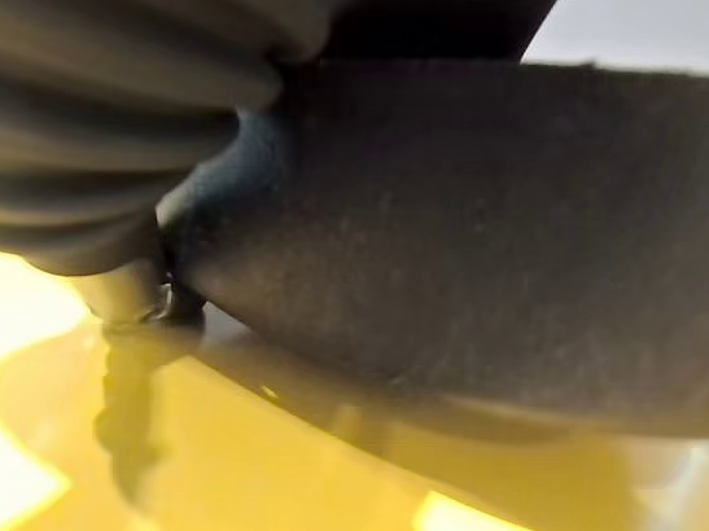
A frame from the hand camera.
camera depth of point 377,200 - 74 millimetres
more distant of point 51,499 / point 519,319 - point 51,499
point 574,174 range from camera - 66 millimetres
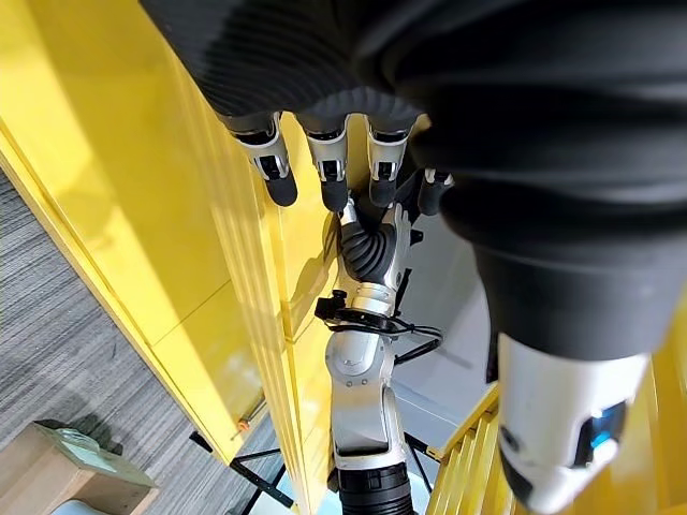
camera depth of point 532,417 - 70 millimetres
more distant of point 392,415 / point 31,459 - point 31,459
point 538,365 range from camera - 65 millimetres
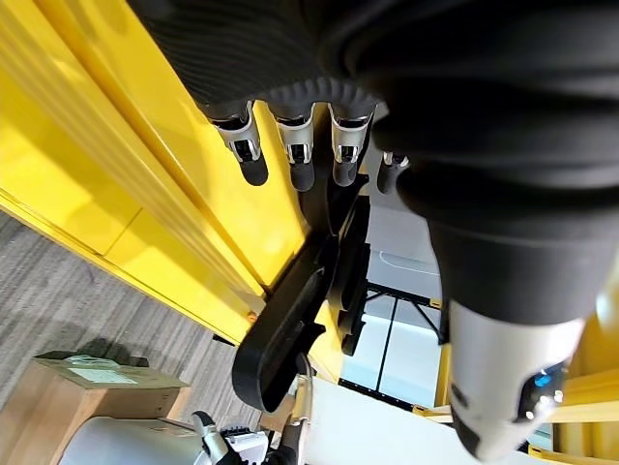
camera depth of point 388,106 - 62 millimetres
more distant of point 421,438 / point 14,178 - point 421,438
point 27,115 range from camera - 467 millimetres
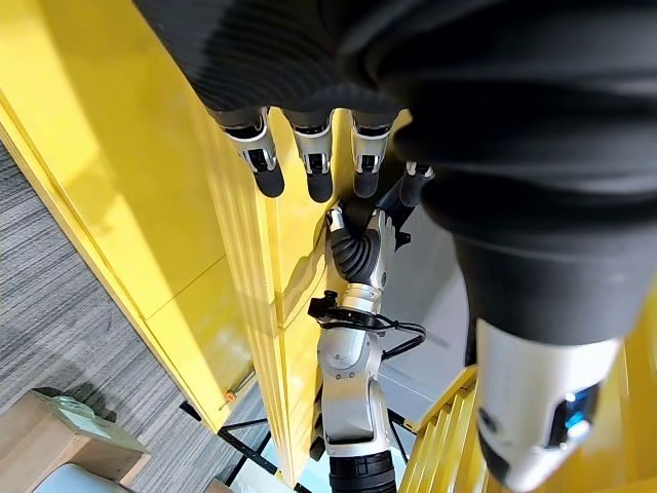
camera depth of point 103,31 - 485 millimetres
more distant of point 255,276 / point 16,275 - point 16,275
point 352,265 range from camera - 317 millimetres
